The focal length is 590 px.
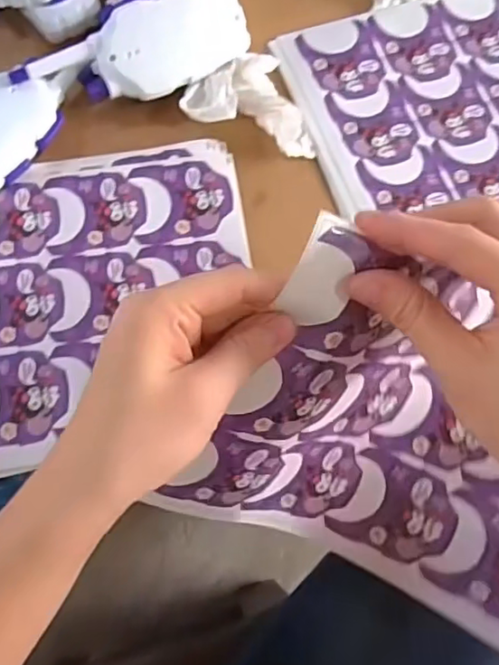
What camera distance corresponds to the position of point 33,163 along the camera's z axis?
399 mm

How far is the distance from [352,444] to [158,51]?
0.952 feet

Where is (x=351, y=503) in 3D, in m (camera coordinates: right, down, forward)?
(0.060, 0.101, 0.379)

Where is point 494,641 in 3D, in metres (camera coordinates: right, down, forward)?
(0.134, 0.169, 0.365)

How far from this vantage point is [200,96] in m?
0.410

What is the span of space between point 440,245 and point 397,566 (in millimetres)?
226

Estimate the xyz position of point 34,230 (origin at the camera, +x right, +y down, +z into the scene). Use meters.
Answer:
(-0.148, -0.071, 0.387)

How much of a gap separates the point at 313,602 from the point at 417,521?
0.131m

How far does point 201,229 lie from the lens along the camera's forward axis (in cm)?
39.6

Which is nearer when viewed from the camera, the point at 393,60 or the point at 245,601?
the point at 393,60

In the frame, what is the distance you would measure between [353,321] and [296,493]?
0.460ft

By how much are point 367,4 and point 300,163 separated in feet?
0.556

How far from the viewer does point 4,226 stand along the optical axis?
1.267 feet

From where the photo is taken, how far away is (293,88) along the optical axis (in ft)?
1.421

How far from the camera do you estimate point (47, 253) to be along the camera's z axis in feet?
1.259

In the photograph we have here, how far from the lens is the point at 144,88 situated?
1.302 feet

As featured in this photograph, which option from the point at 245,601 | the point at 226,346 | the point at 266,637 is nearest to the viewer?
the point at 226,346

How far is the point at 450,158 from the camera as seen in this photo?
0.432 metres

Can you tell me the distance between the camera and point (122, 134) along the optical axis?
0.417 m

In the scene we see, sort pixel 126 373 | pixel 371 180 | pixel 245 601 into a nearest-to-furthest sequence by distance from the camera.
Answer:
pixel 126 373, pixel 371 180, pixel 245 601

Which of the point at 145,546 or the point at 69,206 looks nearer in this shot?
the point at 69,206

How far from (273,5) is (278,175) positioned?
16.8cm

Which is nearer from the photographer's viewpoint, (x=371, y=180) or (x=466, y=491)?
(x=466, y=491)
